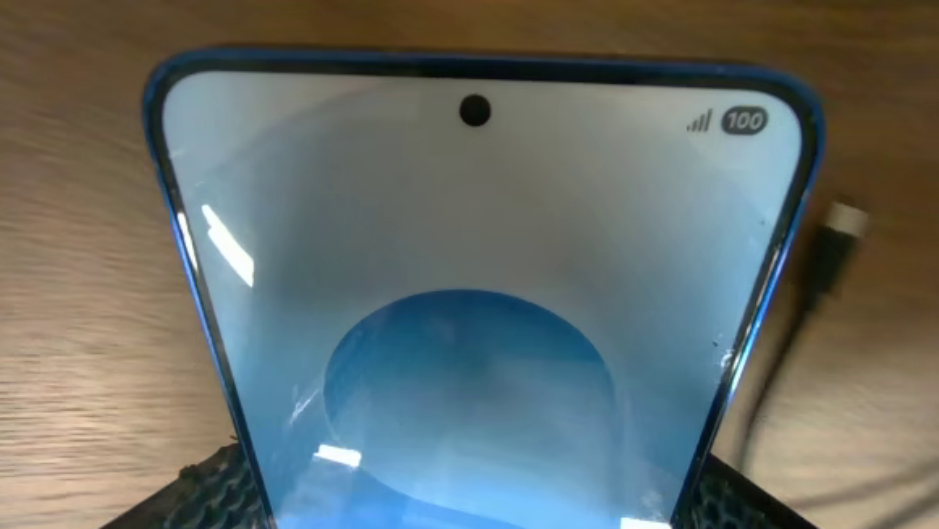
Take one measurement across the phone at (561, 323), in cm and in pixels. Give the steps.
True size ≈ 7.5 cm
Edges: (201, 312), (756, 329)
Size in the image = √((756 − 201)² + (329 − 312)²) = 555 px
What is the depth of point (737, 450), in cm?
19.0
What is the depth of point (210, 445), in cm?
16.4
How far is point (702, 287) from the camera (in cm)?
6.5
